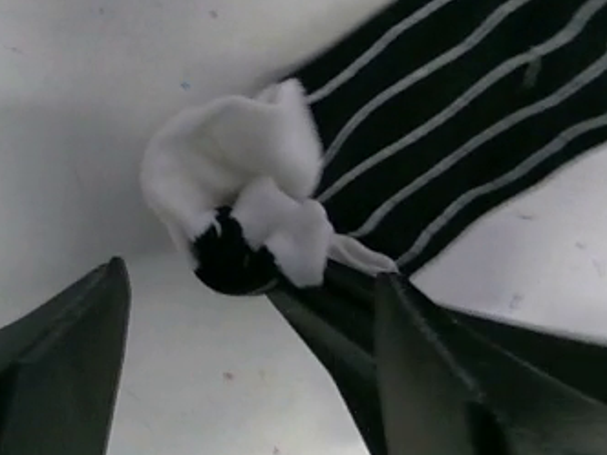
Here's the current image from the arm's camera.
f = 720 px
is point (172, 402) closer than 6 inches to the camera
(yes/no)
No
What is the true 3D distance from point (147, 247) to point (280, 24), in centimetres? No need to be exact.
Around 6 centimetres
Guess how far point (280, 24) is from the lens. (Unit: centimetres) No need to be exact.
Around 17 centimetres
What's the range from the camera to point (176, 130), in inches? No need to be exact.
Around 7 inches
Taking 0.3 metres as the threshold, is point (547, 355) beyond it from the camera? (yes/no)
No
